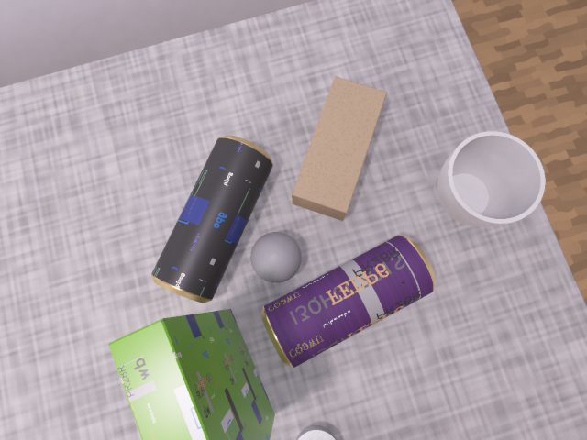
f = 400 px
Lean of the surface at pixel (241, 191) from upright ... 52°
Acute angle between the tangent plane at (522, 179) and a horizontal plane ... 83°
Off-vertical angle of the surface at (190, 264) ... 78°
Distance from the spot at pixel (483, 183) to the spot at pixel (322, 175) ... 15.3 centimetres
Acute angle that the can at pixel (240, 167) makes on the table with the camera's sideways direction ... 67°
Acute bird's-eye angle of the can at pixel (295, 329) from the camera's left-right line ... 27°
